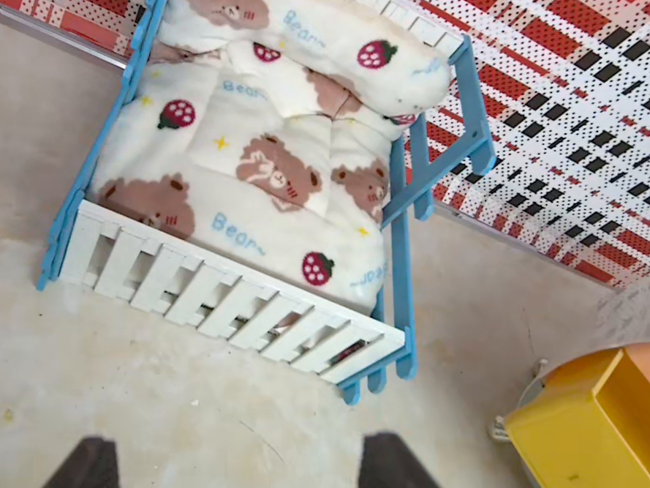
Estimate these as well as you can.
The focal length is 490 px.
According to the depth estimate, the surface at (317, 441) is 46.0 centimetres from the camera.
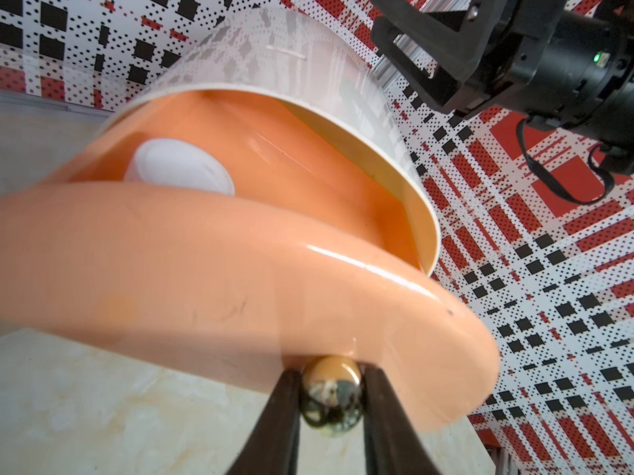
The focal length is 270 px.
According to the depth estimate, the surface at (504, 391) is 51.5 centimetres from the camera.
